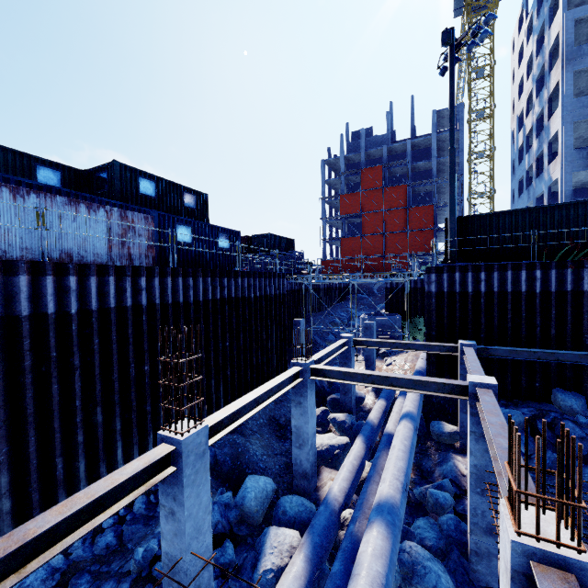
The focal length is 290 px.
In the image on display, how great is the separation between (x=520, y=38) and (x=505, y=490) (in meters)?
53.0

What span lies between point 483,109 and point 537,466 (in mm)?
45361

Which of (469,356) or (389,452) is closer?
(389,452)

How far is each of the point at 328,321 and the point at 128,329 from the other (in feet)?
82.7

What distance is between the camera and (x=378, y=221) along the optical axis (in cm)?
5200

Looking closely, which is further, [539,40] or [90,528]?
[539,40]

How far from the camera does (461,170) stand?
47719 mm

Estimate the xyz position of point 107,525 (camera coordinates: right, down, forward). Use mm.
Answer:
(-4971, 6198, 7855)

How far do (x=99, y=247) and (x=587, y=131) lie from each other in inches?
1529

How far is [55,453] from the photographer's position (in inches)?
284

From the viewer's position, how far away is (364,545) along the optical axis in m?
5.63

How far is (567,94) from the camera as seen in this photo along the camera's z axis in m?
23.6

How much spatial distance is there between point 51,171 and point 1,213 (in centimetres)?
692

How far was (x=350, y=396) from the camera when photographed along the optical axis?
13.9 meters

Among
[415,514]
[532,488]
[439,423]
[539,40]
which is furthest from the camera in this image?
[539,40]

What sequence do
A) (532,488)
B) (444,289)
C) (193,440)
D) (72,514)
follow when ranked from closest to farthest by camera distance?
(72,514), (532,488), (193,440), (444,289)

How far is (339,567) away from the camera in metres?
5.84

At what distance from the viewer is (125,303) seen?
8.86 meters

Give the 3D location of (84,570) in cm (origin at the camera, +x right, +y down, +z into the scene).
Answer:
(-483, 638, 680)

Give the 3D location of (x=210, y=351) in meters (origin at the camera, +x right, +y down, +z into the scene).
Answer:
(-3.41, 2.36, 12.07)

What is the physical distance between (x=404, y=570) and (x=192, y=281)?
34.6 feet

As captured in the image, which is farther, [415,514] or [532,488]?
[415,514]

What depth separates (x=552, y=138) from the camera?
26250 mm
